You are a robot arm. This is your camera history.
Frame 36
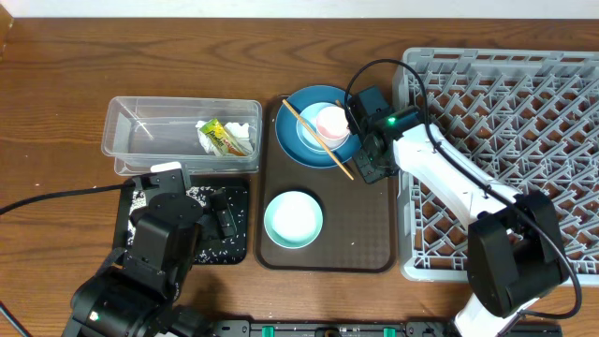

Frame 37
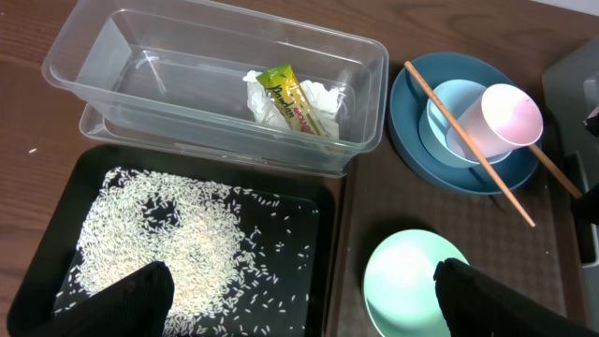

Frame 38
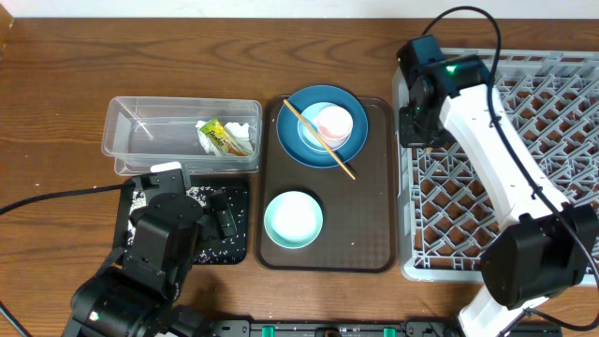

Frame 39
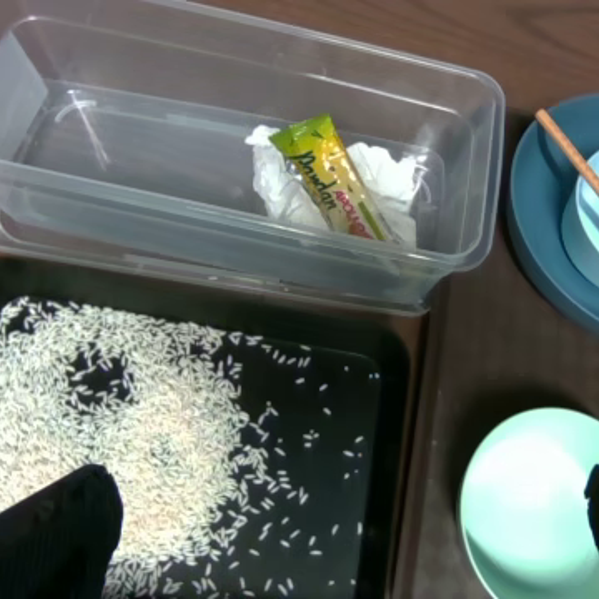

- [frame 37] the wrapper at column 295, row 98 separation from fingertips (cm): 28.1
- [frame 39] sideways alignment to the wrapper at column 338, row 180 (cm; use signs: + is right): -0.7
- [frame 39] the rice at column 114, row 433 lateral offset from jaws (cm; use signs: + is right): -14.2
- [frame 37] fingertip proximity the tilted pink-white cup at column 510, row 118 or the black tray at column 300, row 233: black tray
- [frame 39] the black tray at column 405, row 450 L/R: right
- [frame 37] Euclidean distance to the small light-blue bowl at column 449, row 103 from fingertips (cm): 36.9
